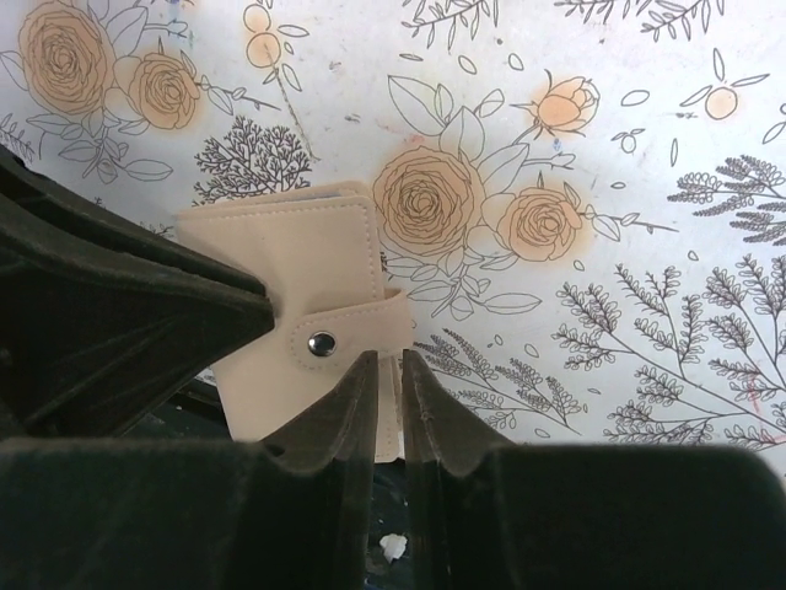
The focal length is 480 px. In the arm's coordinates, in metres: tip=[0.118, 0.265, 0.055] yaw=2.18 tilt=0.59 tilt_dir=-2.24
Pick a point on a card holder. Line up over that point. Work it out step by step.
Card holder: at (307, 240)
Spot straight below the gripper: (404, 331)
Gap right in the picture ≈ -0.035 m
Gap up in the picture ≈ 0.033 m
Picture right, in the arm's axes = (cos(yaw), sin(yaw)) = (cos(2.18), sin(2.18)) = (-0.572, 0.820)
Picture up, in the arm's axes = (-sin(yaw), cos(yaw)) = (-0.820, -0.572)
Move = gap right * picture right + gap up * picture up = -0.035 * (-0.572, 0.820) + 0.033 * (-0.820, -0.572) = (-0.007, -0.048) m
New position = tip + move = (0.118, 0.265) + (-0.007, -0.048) = (0.111, 0.217) m
Distance to move = sqrt((-0.007)^2 + (-0.048)^2) = 0.049 m
Lined up already (within 0.02 m)? 0.049 >= 0.02, so no
